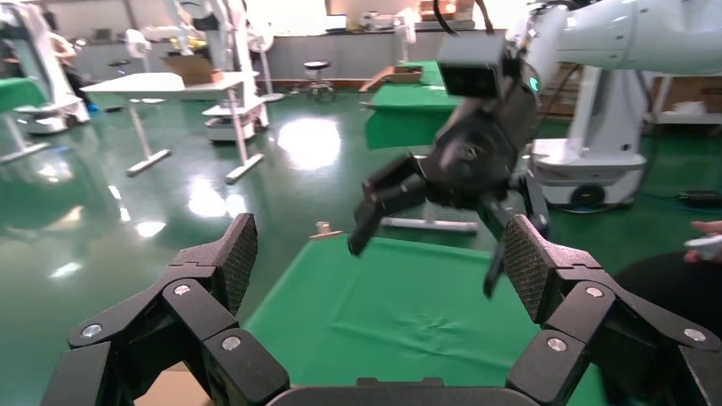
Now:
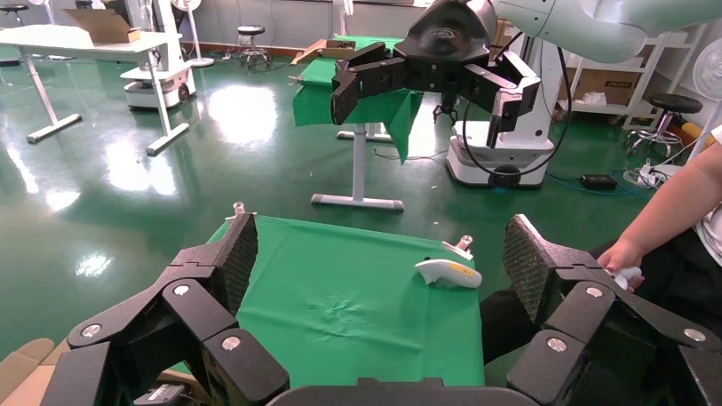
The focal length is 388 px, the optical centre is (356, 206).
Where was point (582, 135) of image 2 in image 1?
[677, 149]
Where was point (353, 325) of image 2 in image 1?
[449, 343]
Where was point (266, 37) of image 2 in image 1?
[332, 71]
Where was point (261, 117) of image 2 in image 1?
[326, 145]
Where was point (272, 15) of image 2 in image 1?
[337, 50]
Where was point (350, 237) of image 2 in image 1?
[436, 254]
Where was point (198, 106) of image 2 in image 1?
[269, 138]
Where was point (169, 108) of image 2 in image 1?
[245, 140]
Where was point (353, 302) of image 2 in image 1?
[447, 320]
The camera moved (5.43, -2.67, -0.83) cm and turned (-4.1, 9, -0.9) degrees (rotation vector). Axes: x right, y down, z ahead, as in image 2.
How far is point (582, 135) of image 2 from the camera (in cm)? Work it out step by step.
In image 1: (677, 149)
Lens distortion: small
With the camera's turn undone = (677, 149) rotated by (4.1, -9, 0.9) degrees = (589, 132)
Parallax in x = 589 - 582 = 7 px, too small to triangulate
Depth ≈ 337.0 cm
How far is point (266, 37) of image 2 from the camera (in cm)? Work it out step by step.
In image 1: (332, 71)
Lens distortion: small
With the camera's turn undone = (332, 71) rotated by (4.1, -9, 0.9) degrees = (271, 35)
Parallax in x = 271 - 266 = 5 px, too small to triangulate
Depth ≈ 518.6 cm
